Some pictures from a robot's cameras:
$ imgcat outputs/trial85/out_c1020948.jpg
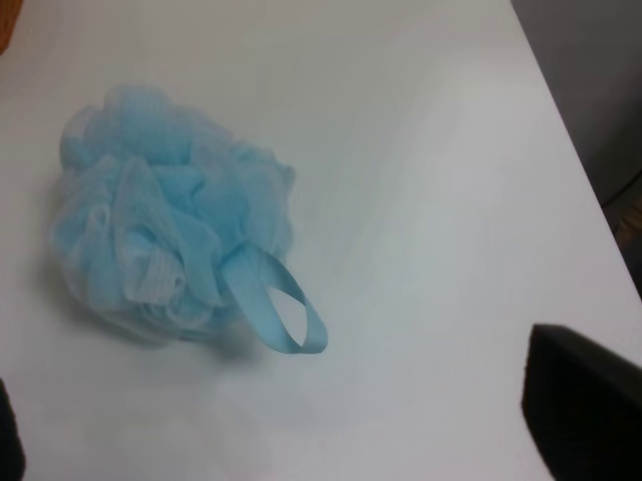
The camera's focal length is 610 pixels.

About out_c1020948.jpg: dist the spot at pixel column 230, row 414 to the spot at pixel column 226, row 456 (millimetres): 17
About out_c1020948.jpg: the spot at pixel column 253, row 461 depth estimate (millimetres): 254
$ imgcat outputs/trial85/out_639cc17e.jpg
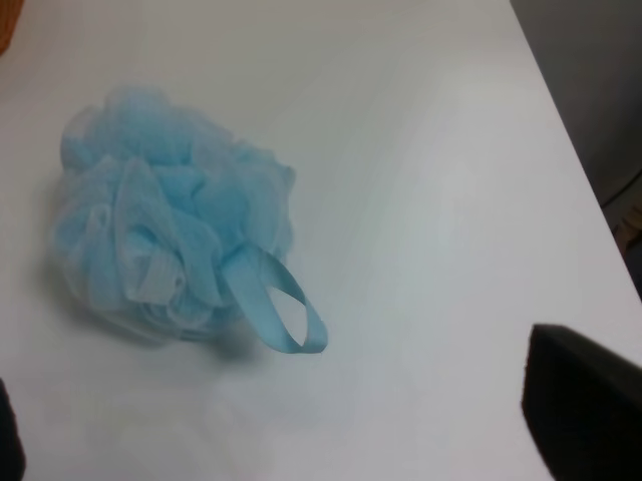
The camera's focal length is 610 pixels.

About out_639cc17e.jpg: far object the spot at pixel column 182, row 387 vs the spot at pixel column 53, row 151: spot at pixel column 53, row 151
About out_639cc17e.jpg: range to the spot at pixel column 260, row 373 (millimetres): 310
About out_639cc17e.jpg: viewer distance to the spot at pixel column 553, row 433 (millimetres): 105
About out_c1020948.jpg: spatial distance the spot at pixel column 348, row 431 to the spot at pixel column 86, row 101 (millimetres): 224
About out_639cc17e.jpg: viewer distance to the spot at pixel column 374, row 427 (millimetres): 303
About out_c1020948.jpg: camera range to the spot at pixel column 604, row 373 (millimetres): 94
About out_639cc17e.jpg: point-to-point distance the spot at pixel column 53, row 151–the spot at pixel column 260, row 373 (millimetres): 192
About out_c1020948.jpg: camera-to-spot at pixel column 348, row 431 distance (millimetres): 266
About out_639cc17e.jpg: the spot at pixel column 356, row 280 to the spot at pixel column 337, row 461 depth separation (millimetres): 62
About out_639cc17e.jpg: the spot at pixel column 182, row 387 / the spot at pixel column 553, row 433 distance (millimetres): 226
